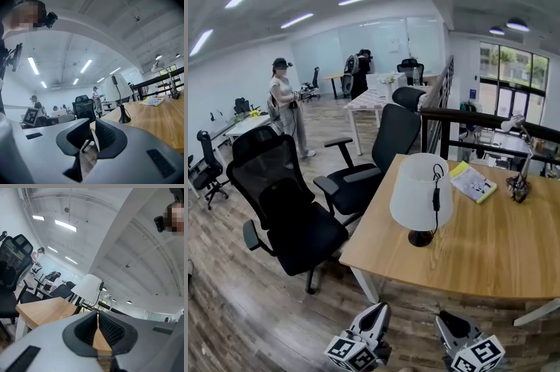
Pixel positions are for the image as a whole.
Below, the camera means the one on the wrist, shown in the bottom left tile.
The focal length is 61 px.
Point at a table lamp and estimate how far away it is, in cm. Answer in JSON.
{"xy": [89, 290], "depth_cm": 36.9}
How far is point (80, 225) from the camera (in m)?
2.356
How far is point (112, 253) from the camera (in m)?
3.045
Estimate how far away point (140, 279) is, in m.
3.442
